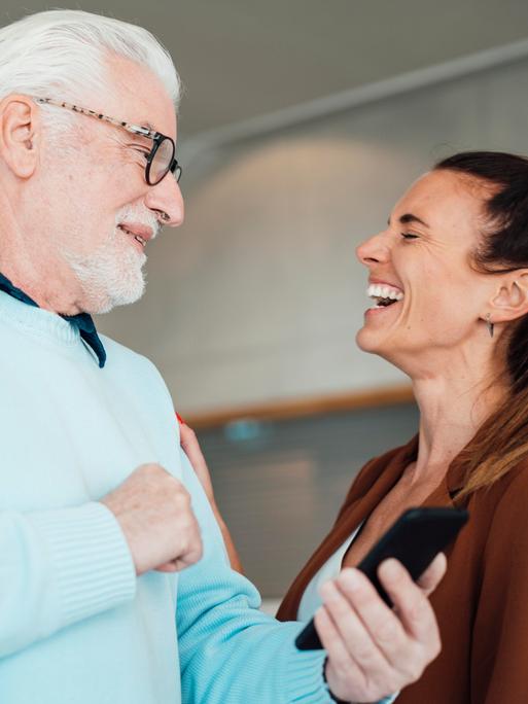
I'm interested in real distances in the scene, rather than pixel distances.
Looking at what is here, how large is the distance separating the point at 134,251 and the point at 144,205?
61 millimetres

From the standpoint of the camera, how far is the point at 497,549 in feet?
5.16

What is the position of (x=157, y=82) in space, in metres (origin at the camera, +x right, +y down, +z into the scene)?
(-0.13, -0.33, 1.34)

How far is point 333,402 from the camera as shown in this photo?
493 centimetres

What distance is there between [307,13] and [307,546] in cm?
237

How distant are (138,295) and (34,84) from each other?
0.28 metres

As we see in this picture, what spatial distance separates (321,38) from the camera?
4277 mm

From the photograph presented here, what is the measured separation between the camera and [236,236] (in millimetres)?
5379

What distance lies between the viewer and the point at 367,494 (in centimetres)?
202

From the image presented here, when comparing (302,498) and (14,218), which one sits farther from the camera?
(302,498)

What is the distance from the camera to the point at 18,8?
13.2 ft

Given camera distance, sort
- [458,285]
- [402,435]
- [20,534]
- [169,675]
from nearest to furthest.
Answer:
[20,534], [169,675], [458,285], [402,435]

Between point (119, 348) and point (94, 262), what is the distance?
19cm

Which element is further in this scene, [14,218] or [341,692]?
[14,218]

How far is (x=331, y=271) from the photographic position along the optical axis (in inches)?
197

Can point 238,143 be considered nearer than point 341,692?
No

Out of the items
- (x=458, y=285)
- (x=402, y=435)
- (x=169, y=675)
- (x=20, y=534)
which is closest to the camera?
(x=20, y=534)

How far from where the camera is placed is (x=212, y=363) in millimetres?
5387

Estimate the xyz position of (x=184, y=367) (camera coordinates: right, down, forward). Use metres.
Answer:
(-0.40, 0.08, 5.49)

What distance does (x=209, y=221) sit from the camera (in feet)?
18.0

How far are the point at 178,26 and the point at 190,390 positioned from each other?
1.98 m

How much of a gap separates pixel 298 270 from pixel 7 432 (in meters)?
4.06

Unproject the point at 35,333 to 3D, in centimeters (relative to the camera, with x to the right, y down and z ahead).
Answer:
(-26, -2, 124)
